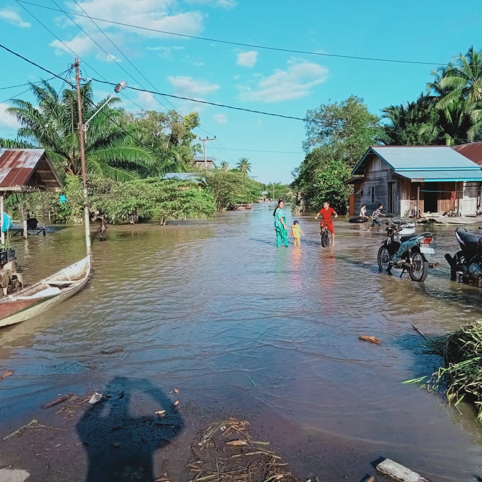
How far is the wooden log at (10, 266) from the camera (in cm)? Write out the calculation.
Endpoints: (3, 266), (17, 266)
Real span ≈ 29.3 cm
Span in the image = 17 − 3 = 14 px
Focal length ≈ 440 px
Depth = focal length × real span ÷ span in the image = 440 × 29.3 ÷ 14 = 920.9 cm
